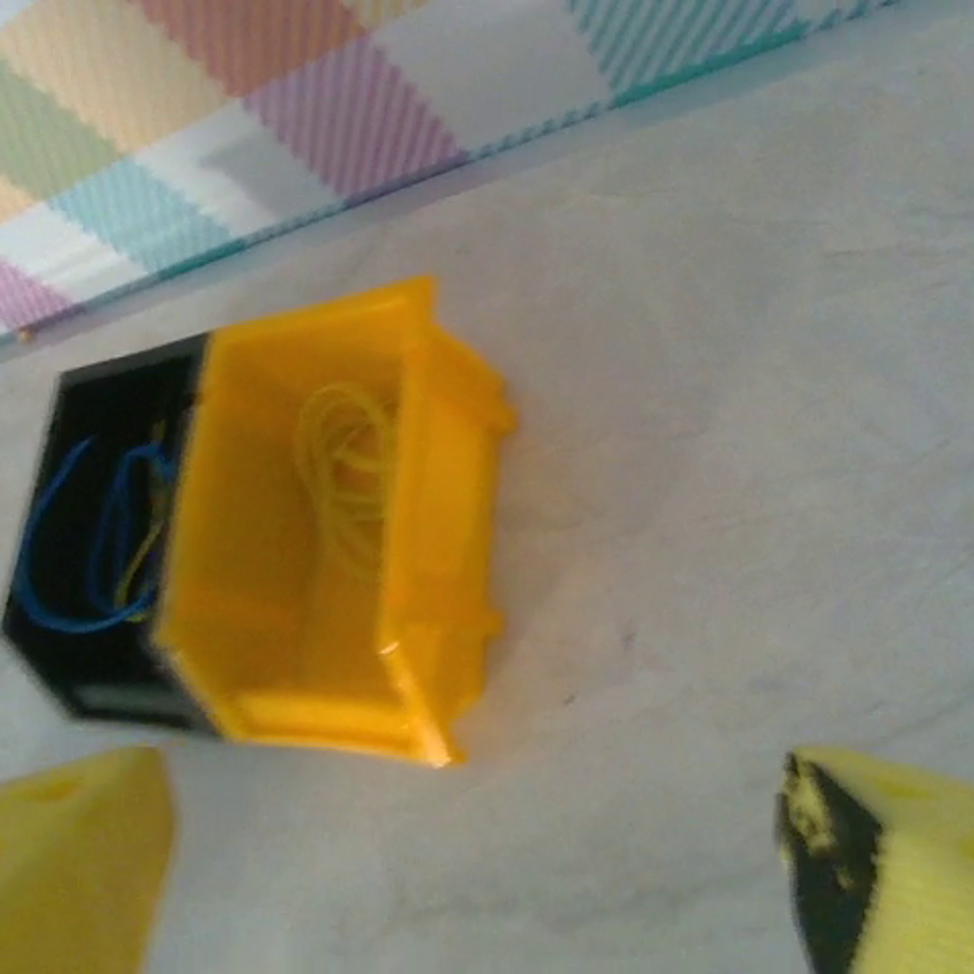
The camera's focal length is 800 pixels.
> Which way, right or left, is the wrong direction to pan the camera to centre the black plastic bin at (96, 690)?
Right.
> Which way should the gripper drift, left or right, to steer clear of the black plastic bin at (96, 690)?
Right.
